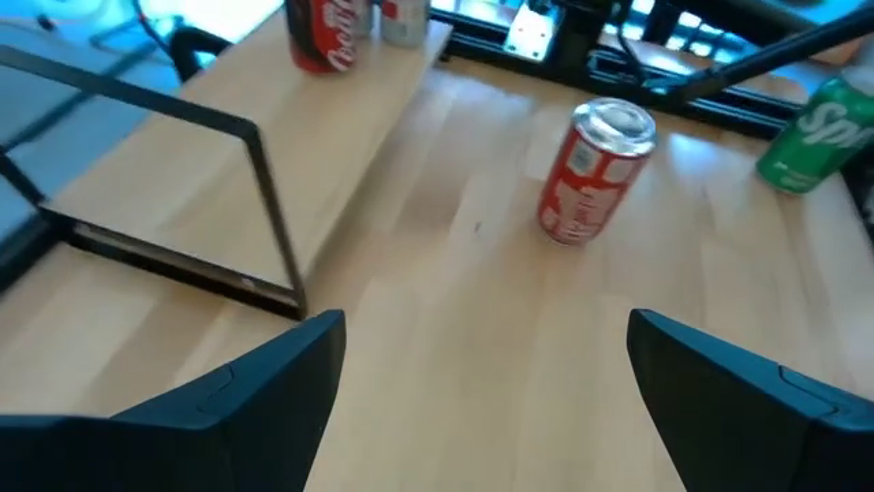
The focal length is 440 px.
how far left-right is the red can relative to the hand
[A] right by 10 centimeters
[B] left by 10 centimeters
[A]
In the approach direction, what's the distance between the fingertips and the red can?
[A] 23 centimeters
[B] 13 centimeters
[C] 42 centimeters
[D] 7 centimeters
[A]
